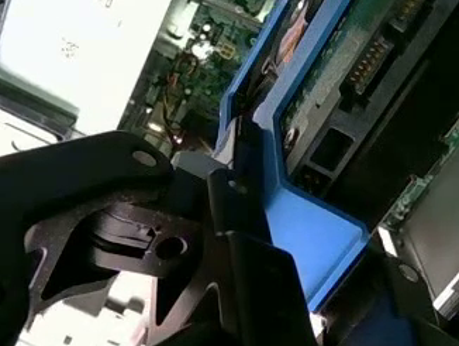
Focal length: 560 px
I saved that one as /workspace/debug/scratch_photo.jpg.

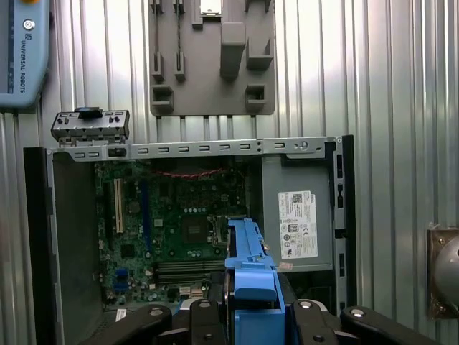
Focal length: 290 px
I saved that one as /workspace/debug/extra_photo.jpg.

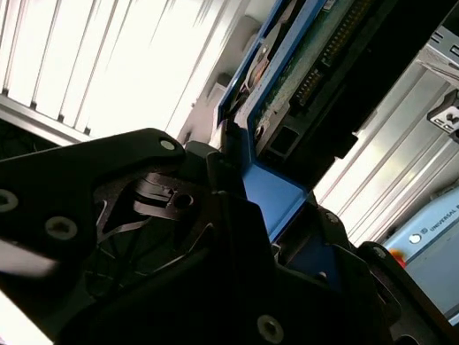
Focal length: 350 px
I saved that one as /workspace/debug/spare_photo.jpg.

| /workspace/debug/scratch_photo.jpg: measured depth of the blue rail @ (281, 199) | 13.2 centimetres. |
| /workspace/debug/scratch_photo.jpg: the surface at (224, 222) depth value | 10.6 centimetres. |
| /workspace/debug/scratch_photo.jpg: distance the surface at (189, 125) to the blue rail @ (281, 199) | 33.3 centimetres. |
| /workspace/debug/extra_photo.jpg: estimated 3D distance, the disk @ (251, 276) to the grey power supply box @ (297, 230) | 21.9 centimetres. |
